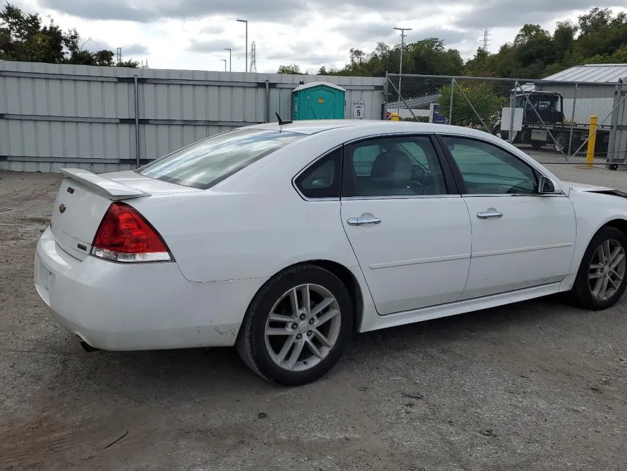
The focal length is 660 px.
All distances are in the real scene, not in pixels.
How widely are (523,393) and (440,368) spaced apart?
1.81 feet

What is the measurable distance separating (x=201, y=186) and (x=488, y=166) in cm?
209

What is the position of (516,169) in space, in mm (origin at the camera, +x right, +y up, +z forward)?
(1471, 475, 4765)

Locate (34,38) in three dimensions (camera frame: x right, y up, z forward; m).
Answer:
(-14.87, 10.46, 35.49)

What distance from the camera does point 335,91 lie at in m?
14.0

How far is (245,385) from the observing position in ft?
12.5

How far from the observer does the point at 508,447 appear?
316cm

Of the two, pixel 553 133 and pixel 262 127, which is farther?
pixel 553 133

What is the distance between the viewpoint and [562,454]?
310 cm

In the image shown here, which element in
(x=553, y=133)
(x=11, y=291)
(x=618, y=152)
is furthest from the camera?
(x=553, y=133)

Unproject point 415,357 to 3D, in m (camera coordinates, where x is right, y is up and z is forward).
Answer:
(0.67, -0.80, 4.30)

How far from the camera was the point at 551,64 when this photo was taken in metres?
79.5

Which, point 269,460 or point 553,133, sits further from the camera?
point 553,133

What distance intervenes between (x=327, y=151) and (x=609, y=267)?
9.27ft

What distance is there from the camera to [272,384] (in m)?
3.78

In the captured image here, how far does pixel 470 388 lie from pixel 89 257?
2.26m

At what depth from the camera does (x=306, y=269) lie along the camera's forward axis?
366 cm

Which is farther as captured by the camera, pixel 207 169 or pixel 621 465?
pixel 207 169

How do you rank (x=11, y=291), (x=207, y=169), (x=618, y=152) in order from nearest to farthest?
(x=207, y=169), (x=11, y=291), (x=618, y=152)

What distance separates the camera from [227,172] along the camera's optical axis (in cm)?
374

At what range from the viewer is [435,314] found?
14.2 feet

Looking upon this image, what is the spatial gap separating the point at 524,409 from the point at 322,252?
1401 mm

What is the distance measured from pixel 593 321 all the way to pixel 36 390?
3.99 meters
